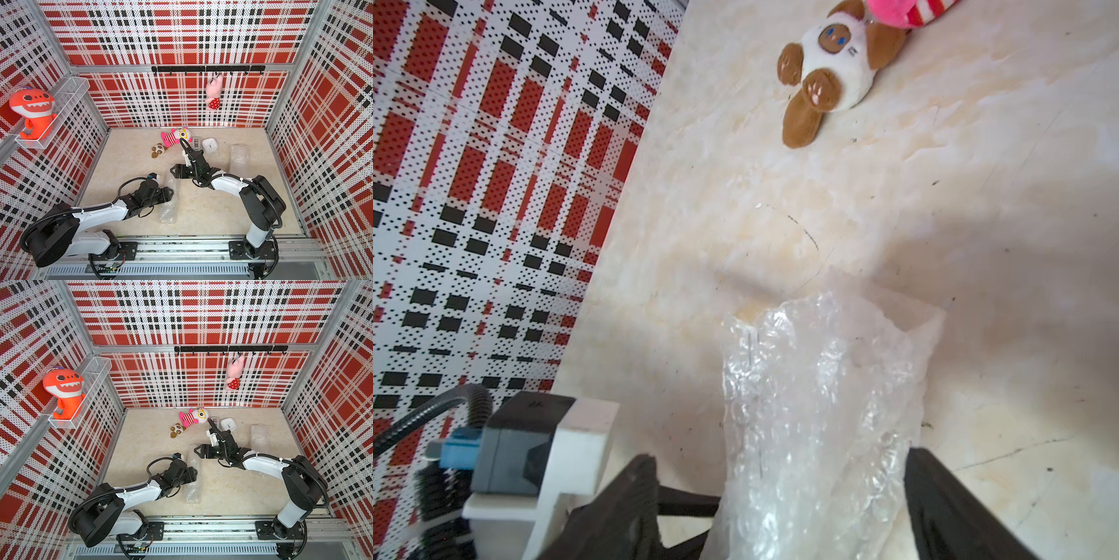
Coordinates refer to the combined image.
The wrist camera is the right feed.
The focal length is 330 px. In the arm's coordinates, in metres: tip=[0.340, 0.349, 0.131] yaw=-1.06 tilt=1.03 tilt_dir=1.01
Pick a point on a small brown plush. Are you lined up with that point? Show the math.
Small brown plush: at (829, 76)
Where the gripper would land, going straight down: (912, 463)
Error right in the picture ≈ -0.008 m
Error up in the picture ≈ 0.235 m
Picture right, in the arm's axes = (cos(yaw), sin(yaw)) = (cos(-1.06), sin(-1.06)) = (0.489, -0.872)
Picture up, in the arm's axes = (-sin(yaw), cos(yaw)) = (0.872, 0.489)
Move = error right · picture right + error up · picture up = -0.008 · (0.489, -0.872) + 0.235 · (0.872, 0.489) = (0.201, 0.122) m
Target = tip + move = (0.340, 0.349) + (0.201, 0.122) = (0.541, 0.471) m
Distance to move = √(0.201² + 0.122²) = 0.235 m
Lined up (within 0.02 m)? 0.235 ≥ 0.02, so no
